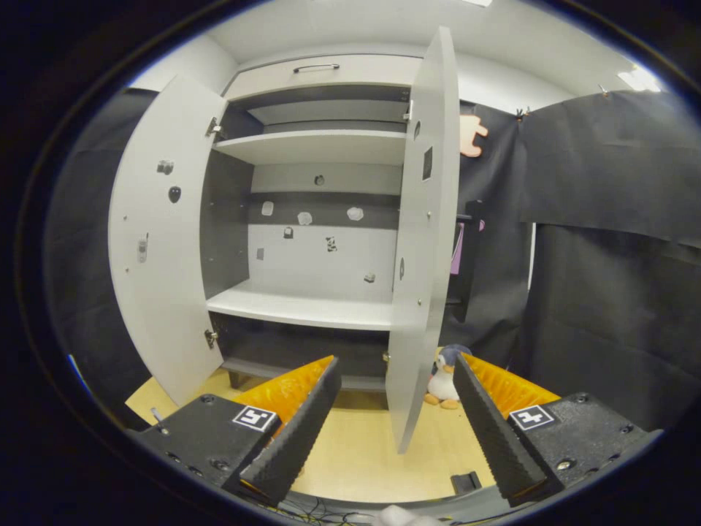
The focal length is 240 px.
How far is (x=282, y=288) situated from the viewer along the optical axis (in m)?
0.737

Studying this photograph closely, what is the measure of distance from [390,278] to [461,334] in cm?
63.3

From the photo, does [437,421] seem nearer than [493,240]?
Yes

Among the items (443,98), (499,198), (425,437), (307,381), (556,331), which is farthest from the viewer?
(499,198)

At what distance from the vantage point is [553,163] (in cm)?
64.4

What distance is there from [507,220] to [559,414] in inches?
44.61

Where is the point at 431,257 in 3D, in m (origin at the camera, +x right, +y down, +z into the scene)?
(0.080, -0.006, 0.222)

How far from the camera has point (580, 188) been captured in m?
0.515

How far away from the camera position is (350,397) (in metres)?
0.570

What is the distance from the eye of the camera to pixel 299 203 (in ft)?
2.313

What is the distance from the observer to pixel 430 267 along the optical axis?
8.91 inches

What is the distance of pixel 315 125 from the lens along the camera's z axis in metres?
0.681

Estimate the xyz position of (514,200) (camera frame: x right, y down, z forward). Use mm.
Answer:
(774, -357, 892)

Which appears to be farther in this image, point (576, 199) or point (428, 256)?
point (576, 199)

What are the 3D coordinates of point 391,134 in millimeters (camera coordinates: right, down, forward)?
(76, -323, 442)

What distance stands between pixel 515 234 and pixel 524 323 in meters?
0.507

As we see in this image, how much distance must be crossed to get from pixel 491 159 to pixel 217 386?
1.578 m

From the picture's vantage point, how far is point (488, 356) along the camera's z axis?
102.6 centimetres

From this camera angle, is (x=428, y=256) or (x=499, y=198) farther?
(x=499, y=198)

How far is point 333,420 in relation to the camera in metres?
0.478

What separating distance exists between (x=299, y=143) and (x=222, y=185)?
9.66 inches

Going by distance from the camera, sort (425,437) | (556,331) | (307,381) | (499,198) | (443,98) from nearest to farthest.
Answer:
(307,381)
(443,98)
(425,437)
(556,331)
(499,198)

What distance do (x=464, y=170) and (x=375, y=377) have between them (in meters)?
1.005
